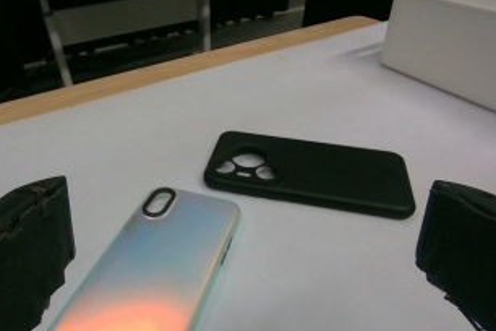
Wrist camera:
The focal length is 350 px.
Question: From which side should air be blown at the tray located at (477, 49) to move it away from the photo's middle, left or right?
Answer: Left

Question: Which side of the iridescent case located at (153, 292) would you tap to send it away from the middle of the picture, left or right?
Answer: Right

Question: Poking the iridescent case located at (153, 292) so it moves away from the image's vertical centre line: left or right side?
Answer: Right

